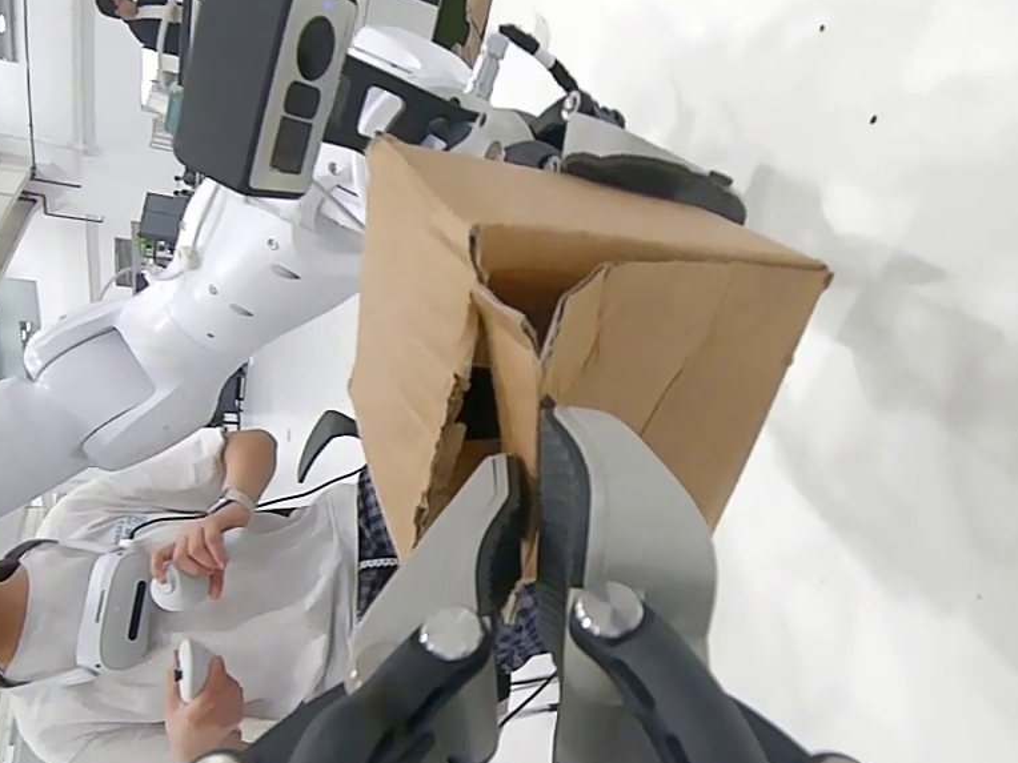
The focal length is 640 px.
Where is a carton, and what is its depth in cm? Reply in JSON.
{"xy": [660, 341], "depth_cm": 13.9}
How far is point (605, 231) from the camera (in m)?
0.133
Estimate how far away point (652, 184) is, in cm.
18.5
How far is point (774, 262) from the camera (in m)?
0.151
